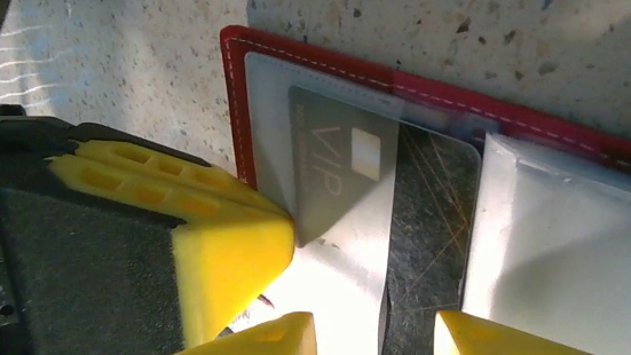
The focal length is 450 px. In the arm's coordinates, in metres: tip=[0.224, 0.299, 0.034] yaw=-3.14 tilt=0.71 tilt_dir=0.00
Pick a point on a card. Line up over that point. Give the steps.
Card: at (431, 231)
Where the gripper would land: (428, 284)
Error right in the image ~ 0.000 m
Error up in the image ~ 0.015 m
Image right, in the arm's axes = (cos(yaw), sin(yaw)) = (cos(-3.14), sin(-3.14)) = (-1.000, -0.002)
Image up, in the arm's axes = (-sin(yaw), cos(yaw)) = (0.002, -1.000)
Move = error right * image right + error up * image up = 0.000 * (-1.000, -0.002) + 0.015 * (0.002, -1.000) = (0.000, -0.015) m
Goal = tip + move = (0.224, 0.299) + (0.000, -0.015) = (0.224, 0.284) m
Distance to move = sqrt(0.000**2 + (-0.015)**2) = 0.015 m
Lined up before the move (within 0.02 m)? 0.015 < 0.02, so yes
